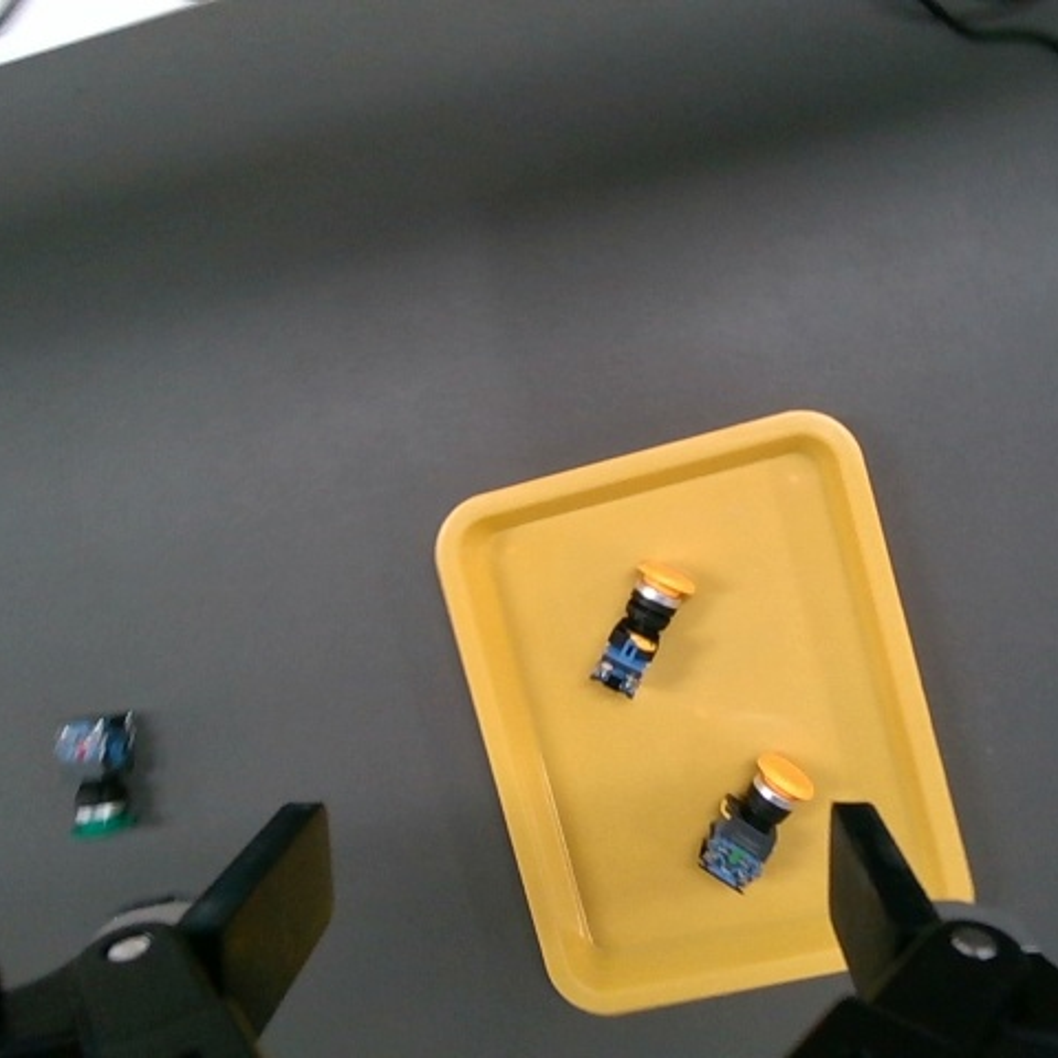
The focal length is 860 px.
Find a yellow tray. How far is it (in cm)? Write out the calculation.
Location: (785, 655)
Edges: (635, 455), (775, 981)
Size in the image = √((775 − 635)² + (981 − 455)²) = 544 px
Actual size ≈ 33.1 cm
Depth = focal length × actual size ÷ size in the image = 860 × 33.1 ÷ 544 = 52.3 cm
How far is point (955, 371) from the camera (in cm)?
51.7
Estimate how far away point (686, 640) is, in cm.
54.1
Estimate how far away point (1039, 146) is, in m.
0.505
